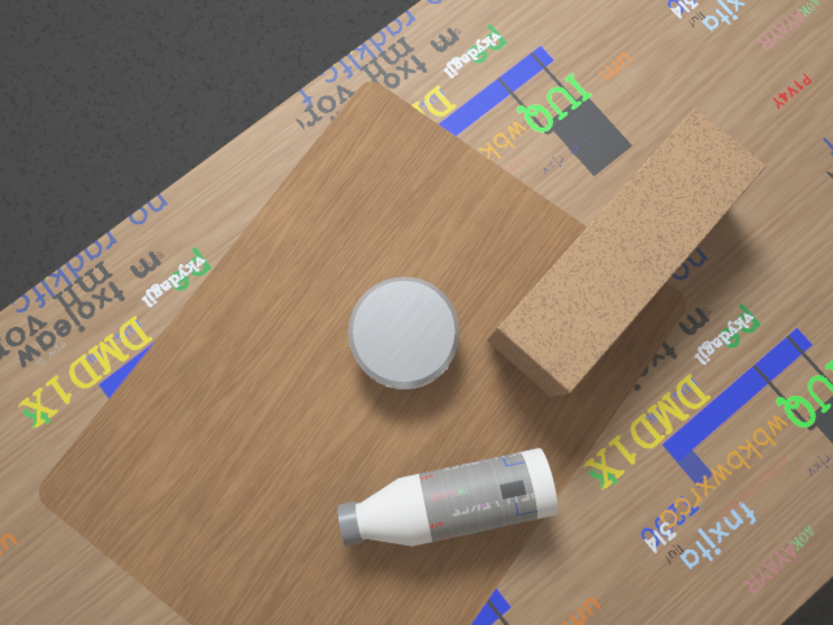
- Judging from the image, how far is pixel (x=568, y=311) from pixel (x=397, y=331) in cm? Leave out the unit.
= 12.7
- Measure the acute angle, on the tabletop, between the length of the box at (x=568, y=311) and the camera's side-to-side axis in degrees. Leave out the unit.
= 48
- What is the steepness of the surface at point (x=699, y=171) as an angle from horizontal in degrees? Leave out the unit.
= 0
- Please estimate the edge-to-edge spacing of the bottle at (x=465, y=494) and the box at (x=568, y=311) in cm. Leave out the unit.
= 4.1
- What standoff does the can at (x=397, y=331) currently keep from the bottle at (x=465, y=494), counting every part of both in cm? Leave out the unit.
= 6.4
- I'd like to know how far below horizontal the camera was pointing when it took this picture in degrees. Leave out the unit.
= 81
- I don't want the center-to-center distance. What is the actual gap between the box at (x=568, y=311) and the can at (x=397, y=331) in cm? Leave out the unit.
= 2.4
